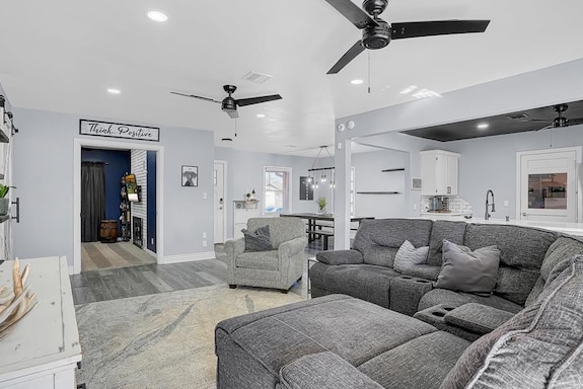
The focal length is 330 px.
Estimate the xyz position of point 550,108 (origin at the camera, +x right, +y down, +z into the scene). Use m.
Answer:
(3.62, -1.19, 4.71)

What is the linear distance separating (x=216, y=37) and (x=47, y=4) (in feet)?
3.75

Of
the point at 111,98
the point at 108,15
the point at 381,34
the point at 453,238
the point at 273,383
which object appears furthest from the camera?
the point at 111,98

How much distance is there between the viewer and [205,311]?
11.3 ft

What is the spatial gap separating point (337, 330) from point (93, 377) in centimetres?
169

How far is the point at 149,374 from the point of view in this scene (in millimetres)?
2209

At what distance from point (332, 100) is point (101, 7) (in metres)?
2.86

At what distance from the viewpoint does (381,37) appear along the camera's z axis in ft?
6.79

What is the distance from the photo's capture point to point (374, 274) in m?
3.01

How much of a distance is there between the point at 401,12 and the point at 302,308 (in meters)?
2.14

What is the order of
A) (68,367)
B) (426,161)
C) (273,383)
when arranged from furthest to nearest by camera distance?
1. (426,161)
2. (273,383)
3. (68,367)

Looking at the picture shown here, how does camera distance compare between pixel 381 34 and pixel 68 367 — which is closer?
pixel 68 367

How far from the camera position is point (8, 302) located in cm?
112

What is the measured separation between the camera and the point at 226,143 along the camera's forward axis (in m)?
7.96

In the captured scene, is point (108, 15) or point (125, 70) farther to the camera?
point (125, 70)

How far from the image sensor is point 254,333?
5.28 ft

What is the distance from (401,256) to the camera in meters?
3.17

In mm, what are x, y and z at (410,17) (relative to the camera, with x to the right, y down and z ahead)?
(871, -1296, 2489)

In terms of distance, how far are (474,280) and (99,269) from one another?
5.40 m

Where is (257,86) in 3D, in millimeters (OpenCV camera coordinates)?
(-401, -1254, 3934)

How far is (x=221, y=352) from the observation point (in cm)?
177

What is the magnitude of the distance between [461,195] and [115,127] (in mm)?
6924

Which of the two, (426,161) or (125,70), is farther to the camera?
(426,161)
